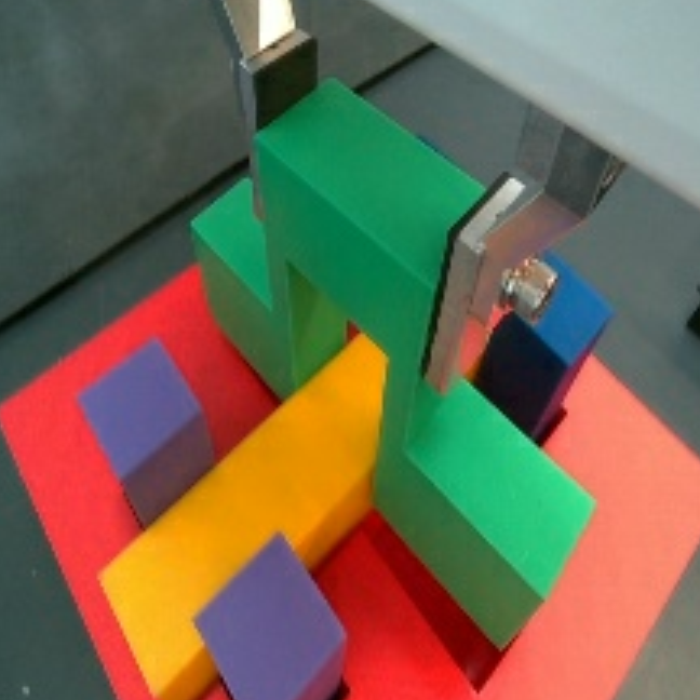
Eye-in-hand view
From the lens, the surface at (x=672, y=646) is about 24.1 cm away.
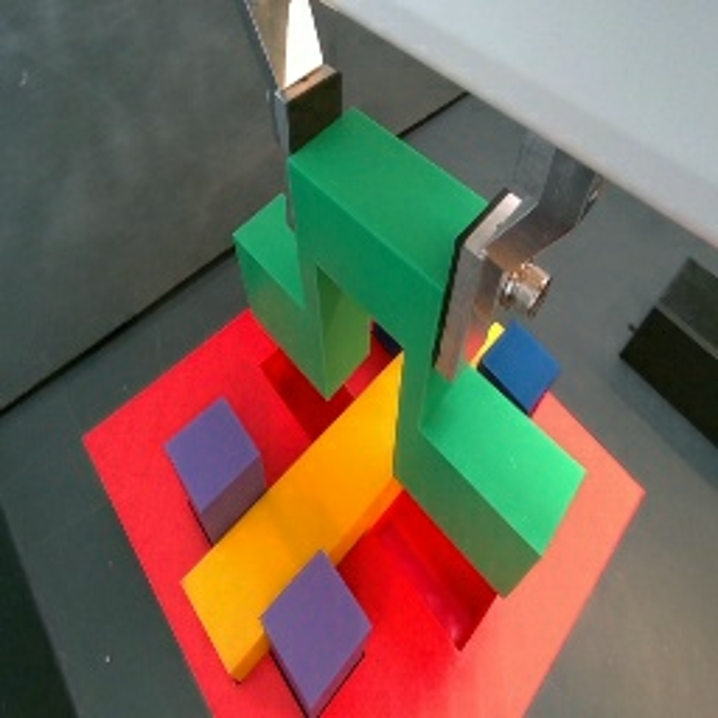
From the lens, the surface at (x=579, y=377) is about 35.2 cm away.
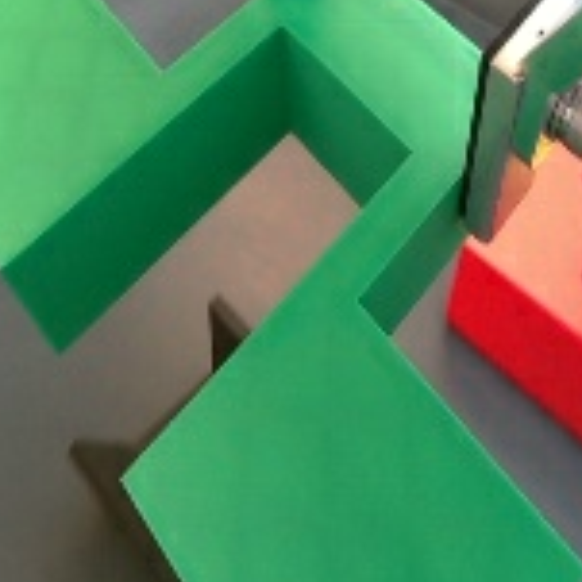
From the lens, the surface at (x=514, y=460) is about 32.6 cm away.
